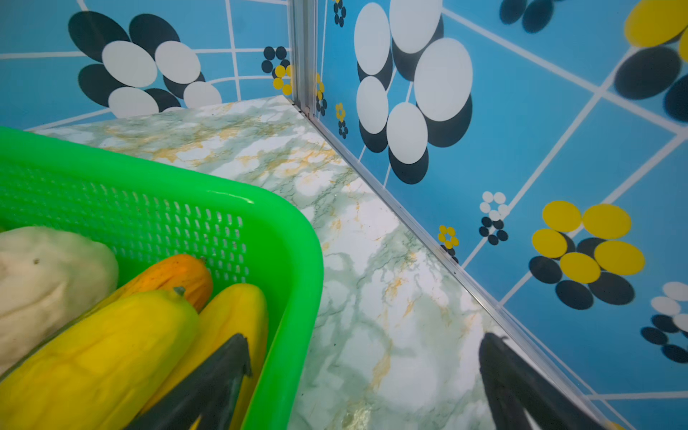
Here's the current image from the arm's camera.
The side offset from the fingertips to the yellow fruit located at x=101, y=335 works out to 11.4 cm left.
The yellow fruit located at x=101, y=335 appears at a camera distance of 10.6 cm.
